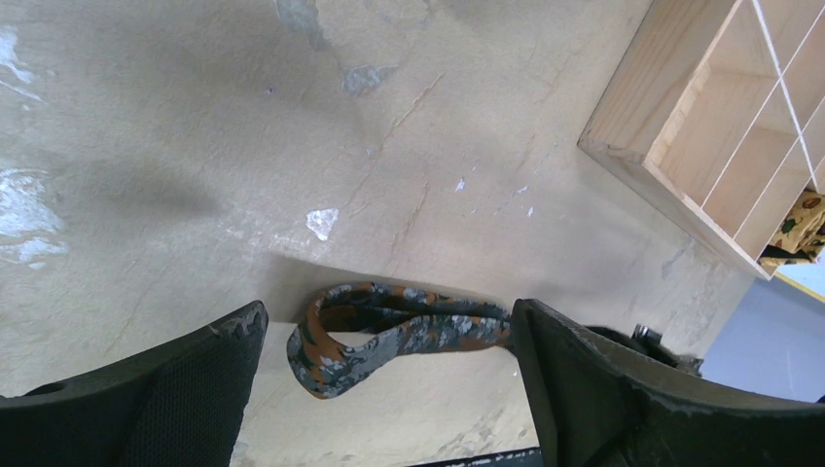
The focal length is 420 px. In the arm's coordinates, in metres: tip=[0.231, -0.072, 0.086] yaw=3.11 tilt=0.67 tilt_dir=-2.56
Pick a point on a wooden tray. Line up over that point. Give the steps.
Wooden tray: at (705, 128)
Spot straight below the gripper: (316, 228)
Error right in the picture ≈ 0.314 m
Error up in the picture ≈ 0.021 m
Picture right, in the arm's axes = (cos(yaw), sin(yaw)) = (cos(3.11), sin(3.11)) = (-1.000, 0.032)
Picture up, in the arm's axes = (-sin(yaw), cos(yaw)) = (-0.032, -1.000)
Move = error right × picture right + error up × picture up = 0.314 × (-1.000, 0.032) + 0.021 × (-0.032, -1.000) = (-0.315, -0.011) m
Target = tip + move = (0.231, -0.072) + (-0.315, -0.011) = (-0.084, -0.083) m
Length of the move = √((-0.315)² + (-0.011)²) = 0.315 m
Already lined up (within 0.02 m)? 0.315 ≥ 0.02, so no
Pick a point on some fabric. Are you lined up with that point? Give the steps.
Fabric: at (419, 321)
Spot straight below the gripper: (316, 228)
Error right in the picture ≈ 0.048 m
Error up in the picture ≈ -0.064 m
Picture right, in the arm's axes = (cos(yaw), sin(yaw)) = (cos(3.11), sin(3.11)) = (-1.000, 0.032)
Picture up, in the arm's axes = (-sin(yaw), cos(yaw)) = (-0.032, -1.000)
Move = error right × picture right + error up × picture up = 0.048 × (-1.000, 0.032) + (-0.064) × (-0.032, -1.000) = (-0.046, 0.066) m
Target = tip + move = (0.231, -0.072) + (-0.046, 0.066) = (0.185, -0.006) m
Length of the move = √((-0.046)² + 0.066²) = 0.080 m
Lined up (within 0.02 m)? 0.080 ≥ 0.02, so no
